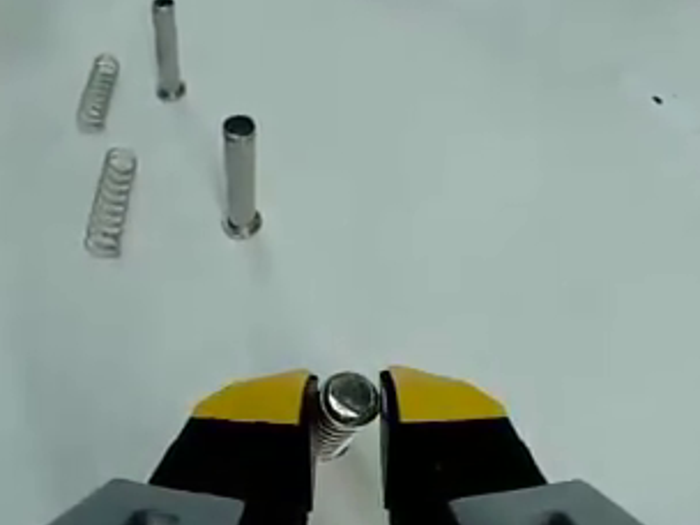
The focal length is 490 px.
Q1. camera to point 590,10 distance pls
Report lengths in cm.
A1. 41.3 cm

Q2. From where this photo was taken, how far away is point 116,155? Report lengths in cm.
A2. 21.7 cm

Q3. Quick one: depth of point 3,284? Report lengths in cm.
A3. 17.1 cm

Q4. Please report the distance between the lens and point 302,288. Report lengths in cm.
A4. 19.8 cm

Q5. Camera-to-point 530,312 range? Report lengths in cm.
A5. 20.6 cm

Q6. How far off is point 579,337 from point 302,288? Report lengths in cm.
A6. 12.3 cm

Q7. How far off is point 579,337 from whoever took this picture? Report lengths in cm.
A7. 20.1 cm

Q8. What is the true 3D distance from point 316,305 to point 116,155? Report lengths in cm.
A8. 12.4 cm

